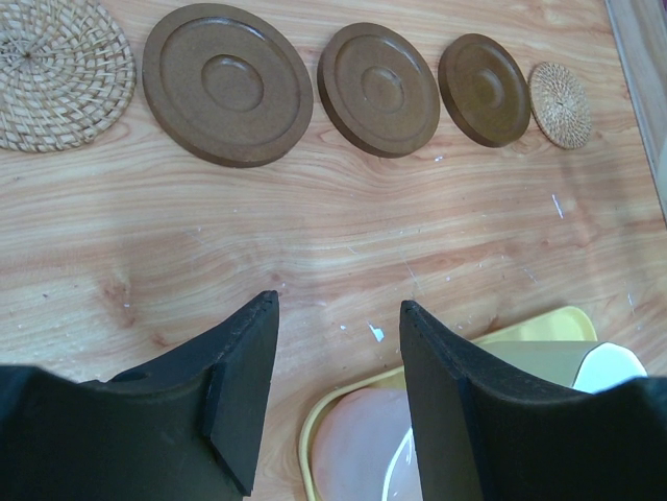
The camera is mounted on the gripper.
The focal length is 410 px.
<question>Keeping the ringed brown disc @ (483, 82) where it is, which way must the glossy grooved brown disc @ (227, 88) be moved to reach it, right or left?
a: left b: right</question>
<answer>b: right</answer>
<question>Which side of the image would the yellow tray @ (566, 324) move toward on its way to the glossy grooved brown disc @ (227, 88), the left or the right?
a: left b: right</question>
<answer>a: left</answer>
<question>How does the ringed brown disc @ (483, 82) compare with the glossy grooved brown disc @ (227, 88) in distance from the camera? Choose closer or farther.
a: closer b: farther</question>
<answer>b: farther</answer>
<question>Toward the glossy grooved brown disc @ (227, 88): must the woven rattan disc @ (561, 112) shift left or right in the frame?
a: right b: left</question>
<answer>b: left</answer>
<question>The glossy grooved brown disc @ (227, 88) is the target. Does the woven rattan disc @ (561, 112) need to go farther from the camera or closer to it to reach it? Choose one.
a: farther b: closer</question>
<answer>b: closer</answer>
